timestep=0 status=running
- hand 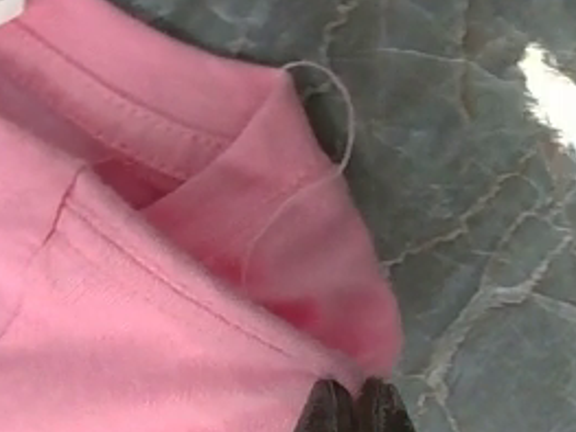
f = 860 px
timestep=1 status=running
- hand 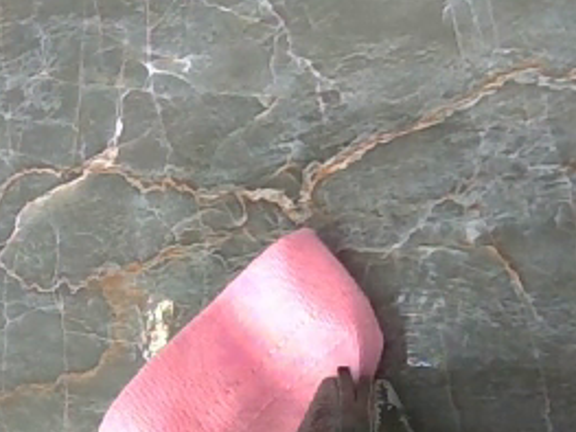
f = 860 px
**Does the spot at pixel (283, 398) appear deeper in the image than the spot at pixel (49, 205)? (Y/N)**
N

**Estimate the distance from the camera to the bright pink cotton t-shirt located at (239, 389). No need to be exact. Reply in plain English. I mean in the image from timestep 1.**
The range from the camera to the bright pink cotton t-shirt located at (239, 389) is 16 centimeters.

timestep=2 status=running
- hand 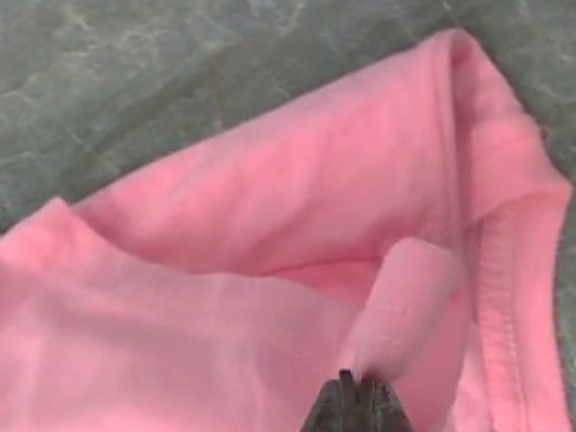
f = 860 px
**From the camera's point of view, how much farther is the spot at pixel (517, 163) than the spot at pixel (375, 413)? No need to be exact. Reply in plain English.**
In this image, the spot at pixel (517, 163) is behind the spot at pixel (375, 413) by roughly 13 centimeters.

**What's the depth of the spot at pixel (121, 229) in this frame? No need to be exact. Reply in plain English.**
The z-distance from the camera to the spot at pixel (121, 229) is 30 centimeters.

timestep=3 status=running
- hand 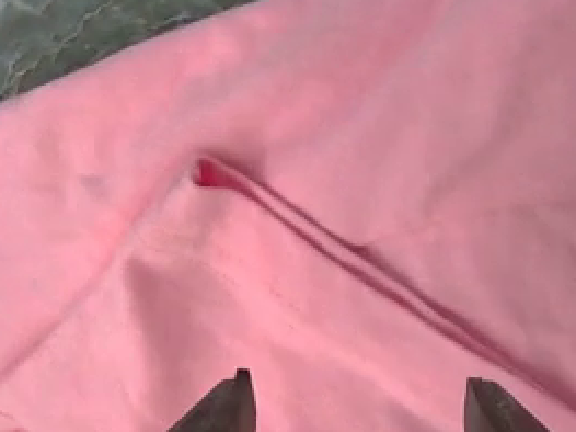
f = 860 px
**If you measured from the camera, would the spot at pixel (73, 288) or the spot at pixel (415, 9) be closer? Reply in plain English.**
Weighing the spot at pixel (73, 288) against the spot at pixel (415, 9) for camera distance, the nearer is the spot at pixel (415, 9).

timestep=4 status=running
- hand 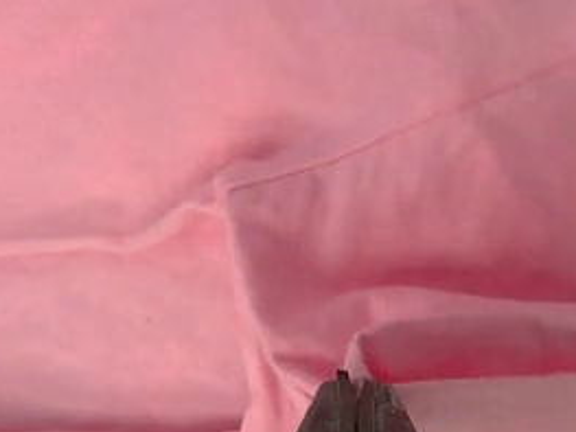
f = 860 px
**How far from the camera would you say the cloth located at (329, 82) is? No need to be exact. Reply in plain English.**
The distance between the lens and the cloth located at (329, 82) is 19 centimeters.

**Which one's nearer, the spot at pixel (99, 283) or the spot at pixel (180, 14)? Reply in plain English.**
For the spot at pixel (99, 283) versus the spot at pixel (180, 14), closer to the camera is the spot at pixel (180, 14).

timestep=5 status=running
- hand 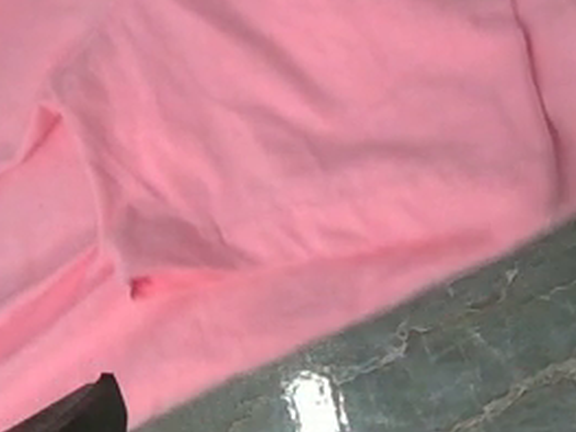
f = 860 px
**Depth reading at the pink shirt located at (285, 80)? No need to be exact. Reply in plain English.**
The camera's distance to the pink shirt located at (285, 80) comes out to 35 centimeters.

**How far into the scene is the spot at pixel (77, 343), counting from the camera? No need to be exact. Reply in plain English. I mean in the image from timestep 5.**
The z-distance from the camera to the spot at pixel (77, 343) is 37 centimeters.

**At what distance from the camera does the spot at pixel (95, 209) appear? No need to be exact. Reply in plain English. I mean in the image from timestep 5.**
The distance from the camera to the spot at pixel (95, 209) is 37 centimeters.

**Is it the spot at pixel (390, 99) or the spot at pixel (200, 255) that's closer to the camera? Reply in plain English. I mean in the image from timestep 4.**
Weighing the spot at pixel (390, 99) against the spot at pixel (200, 255) for camera distance, the nearer is the spot at pixel (390, 99).

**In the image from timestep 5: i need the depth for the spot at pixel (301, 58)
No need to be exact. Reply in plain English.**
The spot at pixel (301, 58) appears at a camera distance of 34 centimeters.

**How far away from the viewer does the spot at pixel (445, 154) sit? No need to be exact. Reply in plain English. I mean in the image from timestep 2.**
The camera sees the spot at pixel (445, 154) at a depth of 26 centimeters.

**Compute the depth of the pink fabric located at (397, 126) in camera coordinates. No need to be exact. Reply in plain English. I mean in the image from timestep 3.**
The distance between the lens and the pink fabric located at (397, 126) is 20 centimeters.

